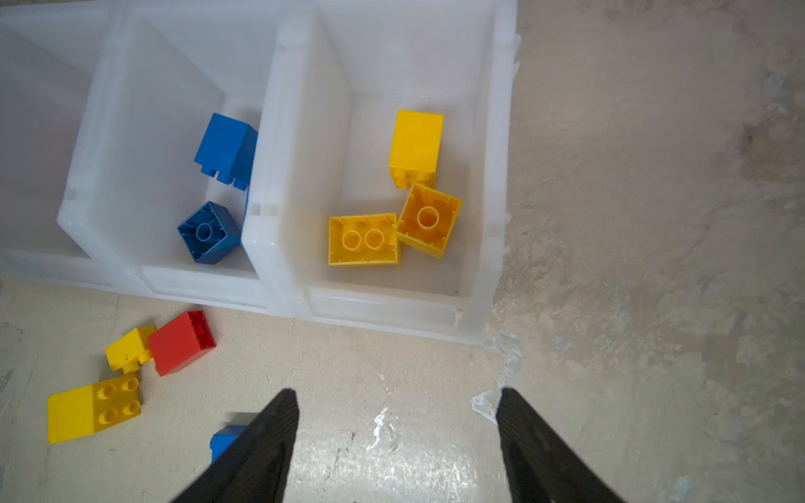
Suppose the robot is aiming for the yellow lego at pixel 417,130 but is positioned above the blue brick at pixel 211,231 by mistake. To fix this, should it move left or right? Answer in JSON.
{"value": "right"}
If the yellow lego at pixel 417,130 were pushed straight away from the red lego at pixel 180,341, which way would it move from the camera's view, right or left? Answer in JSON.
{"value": "right"}
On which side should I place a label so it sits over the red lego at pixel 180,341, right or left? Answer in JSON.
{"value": "left"}
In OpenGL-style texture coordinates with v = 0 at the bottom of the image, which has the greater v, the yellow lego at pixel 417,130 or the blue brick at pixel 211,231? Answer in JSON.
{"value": "the yellow lego"}
